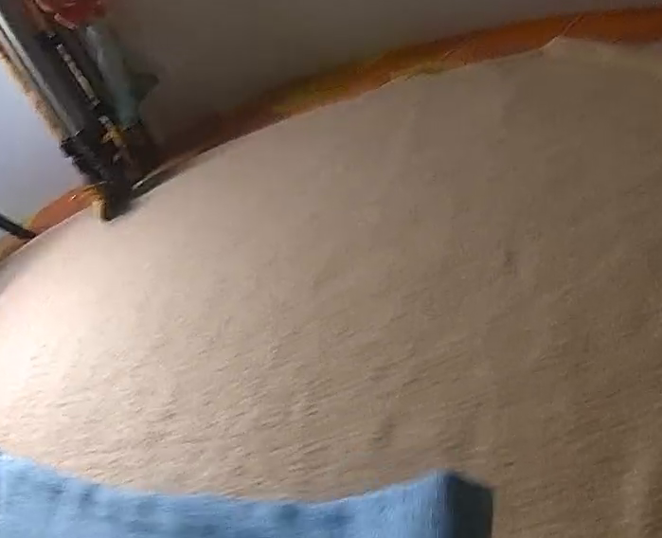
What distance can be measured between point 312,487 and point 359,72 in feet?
1.180

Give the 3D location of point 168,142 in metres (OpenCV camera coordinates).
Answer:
(-0.153, -0.126, 0.533)

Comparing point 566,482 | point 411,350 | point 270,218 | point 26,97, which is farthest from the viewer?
point 26,97

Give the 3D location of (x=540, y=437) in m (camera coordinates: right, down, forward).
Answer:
(0.068, 0.053, 0.176)

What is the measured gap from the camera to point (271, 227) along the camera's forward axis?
0.337 m

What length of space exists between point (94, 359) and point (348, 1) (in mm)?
324

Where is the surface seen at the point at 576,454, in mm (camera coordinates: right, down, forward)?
(78, 56, 166)

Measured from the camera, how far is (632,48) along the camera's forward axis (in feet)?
1.130

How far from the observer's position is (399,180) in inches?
12.54

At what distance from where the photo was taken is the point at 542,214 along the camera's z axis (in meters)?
0.253

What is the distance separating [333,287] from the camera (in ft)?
0.896

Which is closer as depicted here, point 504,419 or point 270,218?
point 504,419

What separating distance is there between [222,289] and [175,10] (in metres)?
0.280

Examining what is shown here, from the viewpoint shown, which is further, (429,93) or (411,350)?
(429,93)

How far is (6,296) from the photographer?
0.485 m

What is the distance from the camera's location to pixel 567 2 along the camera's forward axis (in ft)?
1.340

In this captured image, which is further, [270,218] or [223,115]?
[223,115]

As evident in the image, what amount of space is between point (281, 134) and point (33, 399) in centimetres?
25.2

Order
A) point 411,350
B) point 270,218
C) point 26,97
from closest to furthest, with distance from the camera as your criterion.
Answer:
point 411,350 < point 270,218 < point 26,97

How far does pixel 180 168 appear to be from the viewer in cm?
47.4

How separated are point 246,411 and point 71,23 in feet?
1.196

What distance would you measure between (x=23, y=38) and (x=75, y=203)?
202 millimetres

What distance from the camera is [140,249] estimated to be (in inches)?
15.70
